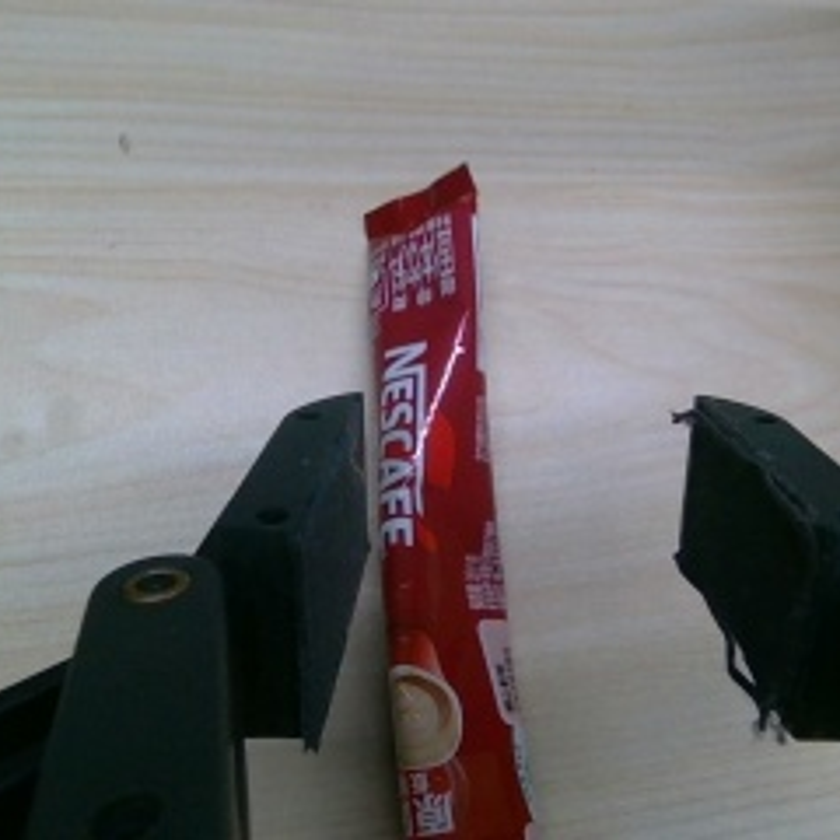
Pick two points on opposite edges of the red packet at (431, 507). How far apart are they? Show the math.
True size ≈ 1.8 cm
Edge pixels: (380, 512), (492, 502)
Apparent size = √((492 - 380)² + (512 - 502)²) = 112 px
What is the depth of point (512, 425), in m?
0.15
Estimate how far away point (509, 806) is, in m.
0.10
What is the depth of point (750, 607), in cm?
8.2
